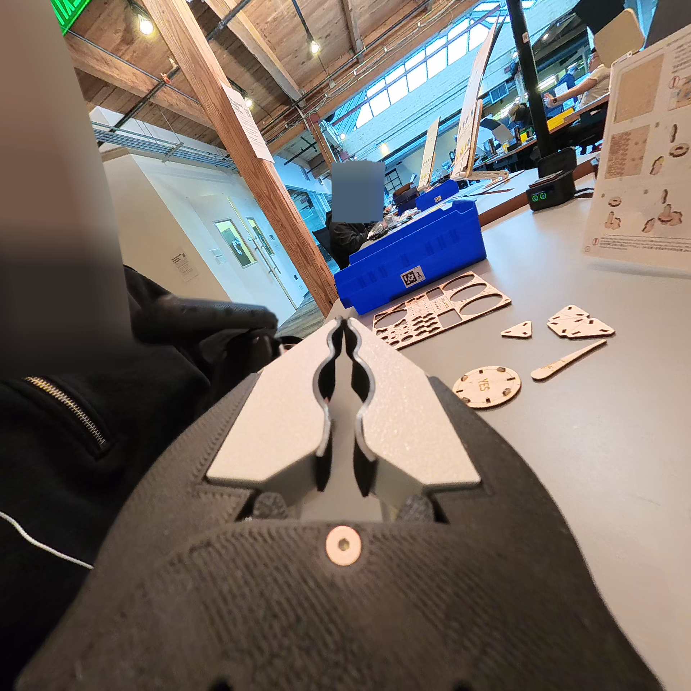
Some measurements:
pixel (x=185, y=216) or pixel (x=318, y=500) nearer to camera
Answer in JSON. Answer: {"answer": "pixel (x=318, y=500)"}
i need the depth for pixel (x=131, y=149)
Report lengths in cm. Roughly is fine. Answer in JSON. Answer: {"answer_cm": 353}
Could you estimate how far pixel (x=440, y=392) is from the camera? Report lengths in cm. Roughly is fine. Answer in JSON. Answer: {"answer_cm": 9}
